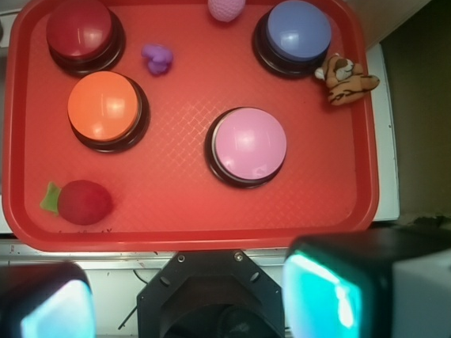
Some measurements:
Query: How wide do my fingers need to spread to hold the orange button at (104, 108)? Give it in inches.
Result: 2.7 inches, roughly.
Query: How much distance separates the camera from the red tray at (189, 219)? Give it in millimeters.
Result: Roughly 283 millimeters from the viewpoint.
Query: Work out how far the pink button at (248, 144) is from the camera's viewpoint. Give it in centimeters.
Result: The pink button at (248, 144) sits about 25.3 centimeters away.
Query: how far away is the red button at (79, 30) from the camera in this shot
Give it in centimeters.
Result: Looks like 26.0 centimeters.
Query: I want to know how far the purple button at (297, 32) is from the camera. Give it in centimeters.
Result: 26.2 centimeters from the camera.
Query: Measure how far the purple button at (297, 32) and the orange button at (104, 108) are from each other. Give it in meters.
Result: ~0.212 meters
